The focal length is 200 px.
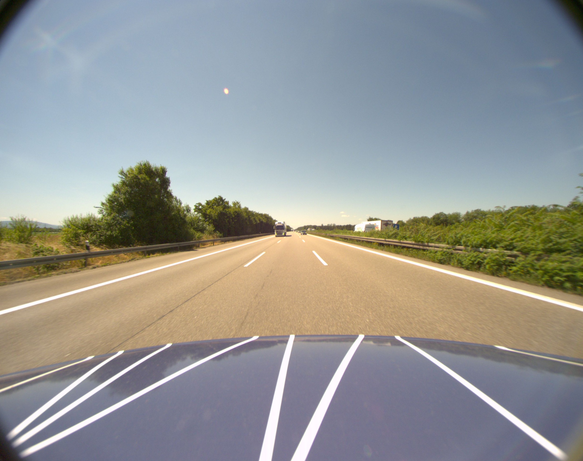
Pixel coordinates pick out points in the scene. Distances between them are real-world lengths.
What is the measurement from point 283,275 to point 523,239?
302 inches

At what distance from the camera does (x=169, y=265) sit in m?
10.7

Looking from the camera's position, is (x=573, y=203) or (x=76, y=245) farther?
(x=76, y=245)

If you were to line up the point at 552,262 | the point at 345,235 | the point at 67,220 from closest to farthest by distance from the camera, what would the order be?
the point at 552,262, the point at 67,220, the point at 345,235

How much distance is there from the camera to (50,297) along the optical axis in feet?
18.9

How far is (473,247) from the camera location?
23.6ft

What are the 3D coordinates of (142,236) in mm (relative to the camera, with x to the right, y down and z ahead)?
(-12816, 337, 17481)

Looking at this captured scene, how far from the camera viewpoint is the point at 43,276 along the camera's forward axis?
9.64m

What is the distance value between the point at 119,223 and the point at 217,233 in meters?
17.4

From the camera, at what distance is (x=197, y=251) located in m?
18.5

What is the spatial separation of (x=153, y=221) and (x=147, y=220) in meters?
0.72

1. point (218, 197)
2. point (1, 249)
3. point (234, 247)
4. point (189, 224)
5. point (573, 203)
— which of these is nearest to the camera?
point (573, 203)

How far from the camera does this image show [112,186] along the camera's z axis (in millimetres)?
17415

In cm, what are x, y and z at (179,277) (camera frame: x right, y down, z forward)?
(-434, 170, 783)

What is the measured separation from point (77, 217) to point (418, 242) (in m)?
22.6

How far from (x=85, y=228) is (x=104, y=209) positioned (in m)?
2.74

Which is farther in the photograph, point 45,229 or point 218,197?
point 218,197

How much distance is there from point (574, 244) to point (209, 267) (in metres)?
12.3

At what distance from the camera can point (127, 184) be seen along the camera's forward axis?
17.7m

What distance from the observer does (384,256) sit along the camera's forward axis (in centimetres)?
1166

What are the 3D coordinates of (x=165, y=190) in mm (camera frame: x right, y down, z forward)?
(-12183, -4032, 19576)

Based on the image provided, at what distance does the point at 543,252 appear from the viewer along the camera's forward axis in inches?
207

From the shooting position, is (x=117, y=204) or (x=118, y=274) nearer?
(x=118, y=274)
